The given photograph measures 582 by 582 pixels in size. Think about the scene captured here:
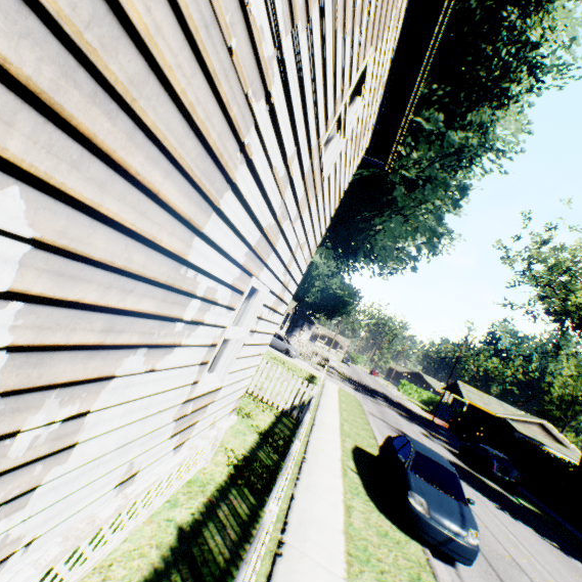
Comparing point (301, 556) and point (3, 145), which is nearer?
point (3, 145)

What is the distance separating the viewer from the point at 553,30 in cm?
1143

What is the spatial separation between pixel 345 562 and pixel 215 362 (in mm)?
4118

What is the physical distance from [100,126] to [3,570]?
2.71 meters

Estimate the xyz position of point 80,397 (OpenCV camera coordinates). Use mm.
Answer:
(-1278, 640, 2019)

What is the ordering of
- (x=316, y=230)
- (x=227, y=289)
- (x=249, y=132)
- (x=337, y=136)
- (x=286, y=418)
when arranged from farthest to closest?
(x=286, y=418) > (x=316, y=230) > (x=337, y=136) > (x=227, y=289) > (x=249, y=132)

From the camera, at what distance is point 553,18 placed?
11.8 metres

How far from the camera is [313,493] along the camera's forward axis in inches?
295

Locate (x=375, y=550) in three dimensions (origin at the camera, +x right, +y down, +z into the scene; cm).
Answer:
(163, 495, 649)

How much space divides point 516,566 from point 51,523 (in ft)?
40.2

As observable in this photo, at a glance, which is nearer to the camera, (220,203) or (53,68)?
(53,68)

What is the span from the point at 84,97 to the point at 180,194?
811 millimetres

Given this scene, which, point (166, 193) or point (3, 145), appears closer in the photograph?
point (3, 145)

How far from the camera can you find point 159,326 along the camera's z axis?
8.18 ft

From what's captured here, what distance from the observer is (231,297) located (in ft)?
12.0

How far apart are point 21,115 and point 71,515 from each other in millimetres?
2835

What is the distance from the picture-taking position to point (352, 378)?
44743mm

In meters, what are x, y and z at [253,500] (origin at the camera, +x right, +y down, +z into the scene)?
(-0.71, 3.89, 6.29)

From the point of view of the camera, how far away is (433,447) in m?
22.3

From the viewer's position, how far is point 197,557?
4.44m

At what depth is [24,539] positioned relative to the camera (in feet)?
7.07

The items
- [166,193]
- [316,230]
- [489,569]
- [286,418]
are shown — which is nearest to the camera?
[166,193]

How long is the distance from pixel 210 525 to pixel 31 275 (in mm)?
5209
